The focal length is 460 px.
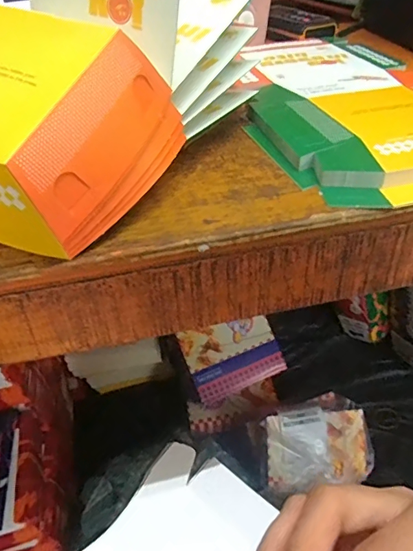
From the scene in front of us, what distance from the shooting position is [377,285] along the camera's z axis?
0.29 meters

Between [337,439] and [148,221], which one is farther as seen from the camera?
[337,439]

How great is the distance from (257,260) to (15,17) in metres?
0.18

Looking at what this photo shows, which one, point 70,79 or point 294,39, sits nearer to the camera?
point 70,79

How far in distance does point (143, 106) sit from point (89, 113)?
1.43 inches

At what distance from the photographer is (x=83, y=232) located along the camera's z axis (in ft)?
0.75

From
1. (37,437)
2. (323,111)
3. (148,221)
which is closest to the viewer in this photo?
(148,221)

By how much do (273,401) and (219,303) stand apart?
665mm

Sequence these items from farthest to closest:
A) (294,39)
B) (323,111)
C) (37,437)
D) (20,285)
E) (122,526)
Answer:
(37,437)
(294,39)
(122,526)
(323,111)
(20,285)

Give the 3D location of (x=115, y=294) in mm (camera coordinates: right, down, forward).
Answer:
(-49, 10, 251)

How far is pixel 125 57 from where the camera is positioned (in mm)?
218

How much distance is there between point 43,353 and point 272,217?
151 mm

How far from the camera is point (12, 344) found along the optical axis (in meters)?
0.26

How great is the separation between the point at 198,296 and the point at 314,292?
0.239 feet

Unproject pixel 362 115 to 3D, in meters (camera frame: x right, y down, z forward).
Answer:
(0.115, -0.119, 0.331)

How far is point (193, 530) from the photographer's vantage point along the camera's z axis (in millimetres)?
420

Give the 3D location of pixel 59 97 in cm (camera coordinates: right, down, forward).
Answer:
(-6.5, -7.9, 19.8)

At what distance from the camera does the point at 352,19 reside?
24.12 inches

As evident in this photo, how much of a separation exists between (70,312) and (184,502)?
261 millimetres

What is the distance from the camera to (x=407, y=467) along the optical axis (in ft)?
2.80

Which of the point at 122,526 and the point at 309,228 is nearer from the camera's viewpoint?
the point at 309,228

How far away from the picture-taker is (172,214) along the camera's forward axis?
261mm

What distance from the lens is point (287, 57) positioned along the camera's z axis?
45.6cm
